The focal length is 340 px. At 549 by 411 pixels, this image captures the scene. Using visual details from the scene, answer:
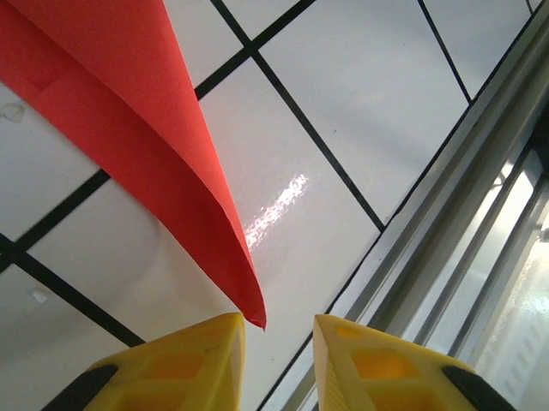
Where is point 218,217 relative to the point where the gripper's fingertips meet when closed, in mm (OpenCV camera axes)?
(-20, -31, 22)

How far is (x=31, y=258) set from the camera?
92 millimetres

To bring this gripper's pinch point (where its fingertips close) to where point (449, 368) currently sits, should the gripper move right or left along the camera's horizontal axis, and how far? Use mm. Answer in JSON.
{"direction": "right", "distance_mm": 32}

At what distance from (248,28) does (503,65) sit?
0.180 meters

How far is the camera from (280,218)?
132 mm

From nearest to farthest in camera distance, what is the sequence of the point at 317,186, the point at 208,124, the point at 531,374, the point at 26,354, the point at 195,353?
the point at 195,353 < the point at 26,354 < the point at 208,124 < the point at 317,186 < the point at 531,374

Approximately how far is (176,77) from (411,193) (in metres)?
0.123

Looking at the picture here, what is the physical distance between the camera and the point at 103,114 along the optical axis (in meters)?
0.099

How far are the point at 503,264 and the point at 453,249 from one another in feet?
0.184

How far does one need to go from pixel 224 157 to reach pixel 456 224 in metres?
0.146

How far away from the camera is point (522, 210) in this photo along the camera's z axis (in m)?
0.227

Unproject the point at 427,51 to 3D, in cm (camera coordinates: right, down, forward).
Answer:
(8.0, -8.1, 17.5)

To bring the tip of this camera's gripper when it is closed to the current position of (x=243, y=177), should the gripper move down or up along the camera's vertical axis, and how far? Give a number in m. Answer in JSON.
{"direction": "up", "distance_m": 0.045}

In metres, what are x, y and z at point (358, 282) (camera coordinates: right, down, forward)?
(0.039, 0.034, 0.152)

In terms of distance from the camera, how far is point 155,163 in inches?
4.18

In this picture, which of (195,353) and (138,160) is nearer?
(195,353)

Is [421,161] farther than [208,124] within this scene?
Yes

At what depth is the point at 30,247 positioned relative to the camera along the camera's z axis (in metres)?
0.092

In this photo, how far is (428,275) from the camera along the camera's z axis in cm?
18.1

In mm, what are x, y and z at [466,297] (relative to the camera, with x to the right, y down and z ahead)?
(113, 53, 196)

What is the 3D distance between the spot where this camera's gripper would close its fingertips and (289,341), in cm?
4.6

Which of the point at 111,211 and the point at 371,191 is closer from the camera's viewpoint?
the point at 111,211

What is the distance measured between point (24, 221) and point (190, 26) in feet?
0.260

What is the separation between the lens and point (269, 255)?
0.130 metres

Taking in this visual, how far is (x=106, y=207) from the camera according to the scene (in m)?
0.102

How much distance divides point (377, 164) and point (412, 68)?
0.182ft

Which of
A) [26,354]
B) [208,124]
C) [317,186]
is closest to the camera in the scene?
[26,354]
